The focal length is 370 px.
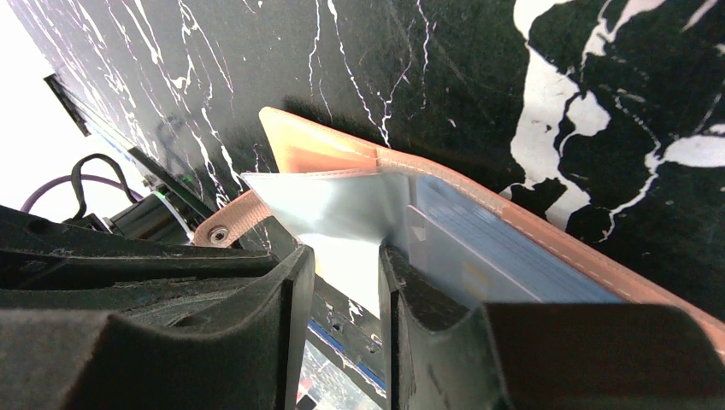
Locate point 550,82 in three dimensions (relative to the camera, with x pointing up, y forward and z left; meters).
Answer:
(0.025, 0.072, -0.037)

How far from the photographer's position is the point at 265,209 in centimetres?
17.8

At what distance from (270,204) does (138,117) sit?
0.733 feet

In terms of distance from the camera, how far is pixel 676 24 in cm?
5.5

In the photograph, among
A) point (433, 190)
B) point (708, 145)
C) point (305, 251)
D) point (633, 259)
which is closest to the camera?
point (708, 145)

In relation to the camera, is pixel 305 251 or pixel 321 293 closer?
pixel 305 251

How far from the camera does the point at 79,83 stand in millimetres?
396

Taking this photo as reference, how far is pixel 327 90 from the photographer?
119 millimetres

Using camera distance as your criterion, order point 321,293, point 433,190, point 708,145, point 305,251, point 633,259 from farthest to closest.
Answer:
point 321,293
point 305,251
point 433,190
point 633,259
point 708,145

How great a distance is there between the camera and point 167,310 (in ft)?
0.393

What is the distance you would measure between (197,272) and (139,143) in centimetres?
29.6

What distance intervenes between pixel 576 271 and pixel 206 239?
15.4 cm

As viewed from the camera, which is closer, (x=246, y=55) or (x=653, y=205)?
(x=653, y=205)

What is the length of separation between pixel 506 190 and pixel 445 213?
1.7 centimetres

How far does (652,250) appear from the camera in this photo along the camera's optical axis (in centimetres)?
7.8

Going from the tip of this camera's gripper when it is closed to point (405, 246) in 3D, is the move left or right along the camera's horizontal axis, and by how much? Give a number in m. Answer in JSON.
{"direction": "right", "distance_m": 0.023}

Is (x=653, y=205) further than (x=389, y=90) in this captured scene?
No

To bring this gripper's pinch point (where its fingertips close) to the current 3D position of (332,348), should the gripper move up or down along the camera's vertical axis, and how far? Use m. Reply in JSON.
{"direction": "down", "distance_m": 0.097}

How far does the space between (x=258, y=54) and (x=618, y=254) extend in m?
0.128

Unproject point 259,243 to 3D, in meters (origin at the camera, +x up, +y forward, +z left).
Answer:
(-0.026, 0.280, 0.078)

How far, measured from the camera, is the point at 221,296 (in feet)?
0.423

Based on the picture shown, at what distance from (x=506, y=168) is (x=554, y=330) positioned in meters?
0.065

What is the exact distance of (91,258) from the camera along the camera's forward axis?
0.121 meters

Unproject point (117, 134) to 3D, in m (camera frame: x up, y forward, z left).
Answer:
(0.085, 0.419, 0.280)

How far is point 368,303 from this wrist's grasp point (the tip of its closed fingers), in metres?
0.056

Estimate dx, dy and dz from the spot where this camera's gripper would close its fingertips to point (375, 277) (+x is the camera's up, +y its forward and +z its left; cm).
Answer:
(-1.3, 1.9, -1.4)

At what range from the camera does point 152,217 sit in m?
0.352
